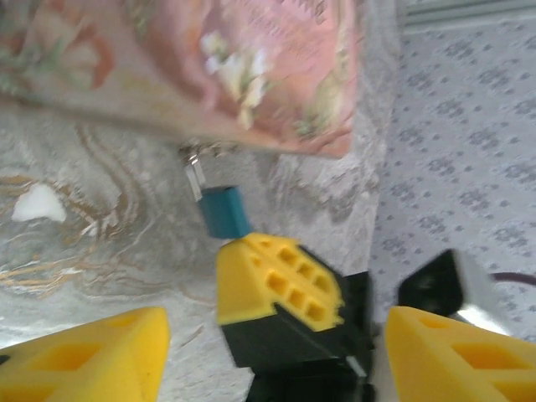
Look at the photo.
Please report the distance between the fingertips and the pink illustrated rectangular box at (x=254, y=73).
Something like 9.4 cm.
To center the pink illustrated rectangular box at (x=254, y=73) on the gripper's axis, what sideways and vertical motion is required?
Move 0.9 cm to the left and 6.1 cm up.
